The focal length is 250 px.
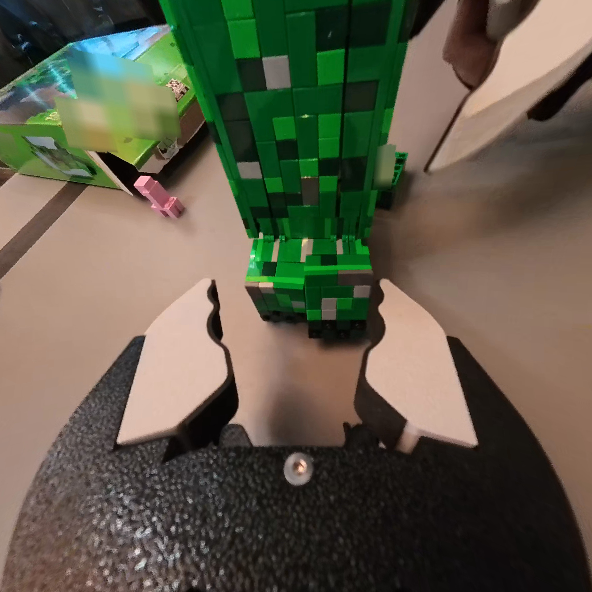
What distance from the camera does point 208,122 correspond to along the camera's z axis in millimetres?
91

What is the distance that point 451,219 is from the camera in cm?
18.4

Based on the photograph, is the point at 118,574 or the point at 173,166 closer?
the point at 118,574

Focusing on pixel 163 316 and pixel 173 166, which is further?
pixel 173 166

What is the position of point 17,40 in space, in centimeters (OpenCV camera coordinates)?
(-227.8, -208.5, 202.9)

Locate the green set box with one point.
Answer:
(96, 128)

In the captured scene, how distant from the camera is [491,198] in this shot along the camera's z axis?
0.185m

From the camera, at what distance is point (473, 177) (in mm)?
196

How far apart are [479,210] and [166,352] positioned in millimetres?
219

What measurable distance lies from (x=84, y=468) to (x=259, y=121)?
11.0 centimetres

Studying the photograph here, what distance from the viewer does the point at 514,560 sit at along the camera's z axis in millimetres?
39

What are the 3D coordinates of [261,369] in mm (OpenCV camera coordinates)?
(-22, 48, 163)

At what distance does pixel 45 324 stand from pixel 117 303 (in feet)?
0.237

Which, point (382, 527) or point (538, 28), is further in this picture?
point (538, 28)

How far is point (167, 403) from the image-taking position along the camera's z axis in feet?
0.214

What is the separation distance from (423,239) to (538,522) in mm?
166

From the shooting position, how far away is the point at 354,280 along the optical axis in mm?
120

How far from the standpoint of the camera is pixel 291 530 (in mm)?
42
